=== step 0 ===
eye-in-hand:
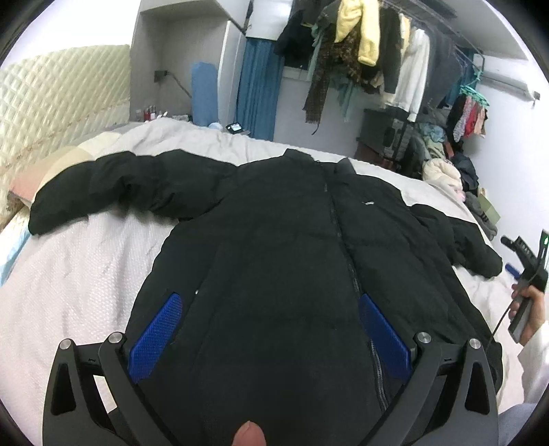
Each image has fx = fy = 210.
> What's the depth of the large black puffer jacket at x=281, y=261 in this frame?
~29.1 cm
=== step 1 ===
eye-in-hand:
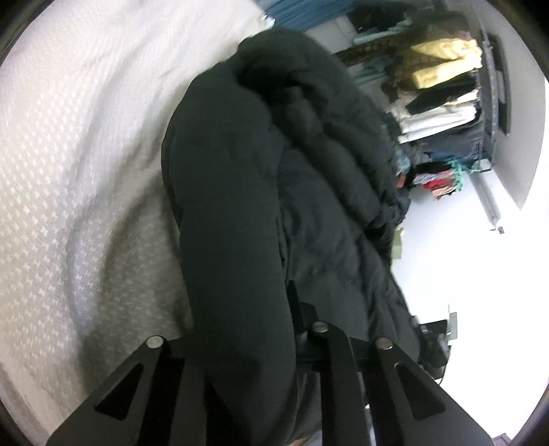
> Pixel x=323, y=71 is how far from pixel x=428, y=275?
~214.7 cm
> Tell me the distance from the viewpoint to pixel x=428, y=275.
~161.0 cm
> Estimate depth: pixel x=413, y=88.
~91.8 cm
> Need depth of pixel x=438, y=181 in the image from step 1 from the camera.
~151.9 cm
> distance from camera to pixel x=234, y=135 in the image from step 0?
~85.4 cm
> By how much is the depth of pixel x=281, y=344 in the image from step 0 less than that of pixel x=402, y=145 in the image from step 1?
160.5 cm
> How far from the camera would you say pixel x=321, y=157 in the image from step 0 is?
~81.8 cm
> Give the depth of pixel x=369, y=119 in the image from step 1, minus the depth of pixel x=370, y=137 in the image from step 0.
-162.0 cm
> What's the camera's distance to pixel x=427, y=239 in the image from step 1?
~177.5 cm
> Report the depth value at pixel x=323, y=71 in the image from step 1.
~20.4 cm
